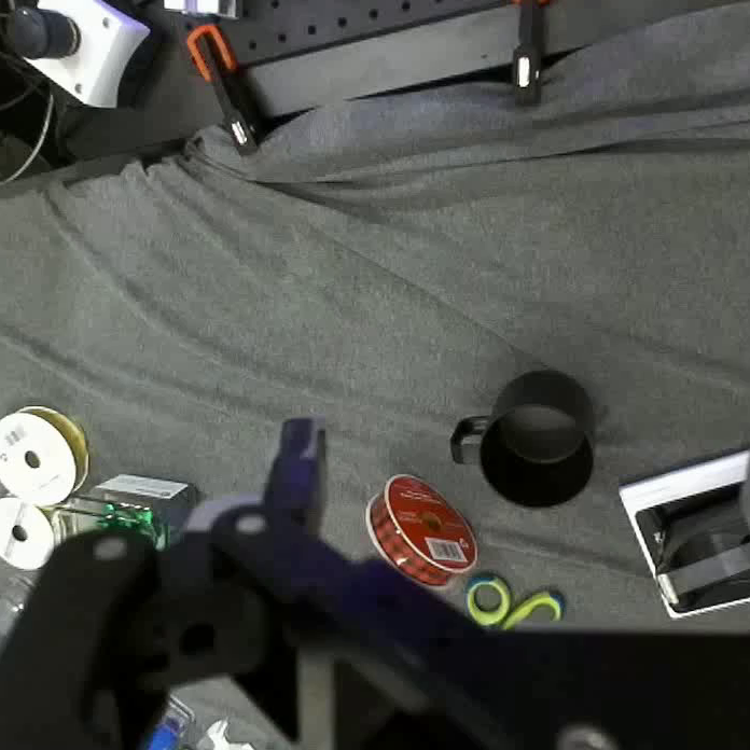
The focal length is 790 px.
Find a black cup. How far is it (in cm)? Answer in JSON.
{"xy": [530, 449], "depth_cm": 64.7}
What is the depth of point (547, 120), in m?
0.59
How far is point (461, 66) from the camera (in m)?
0.61
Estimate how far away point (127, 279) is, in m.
0.73
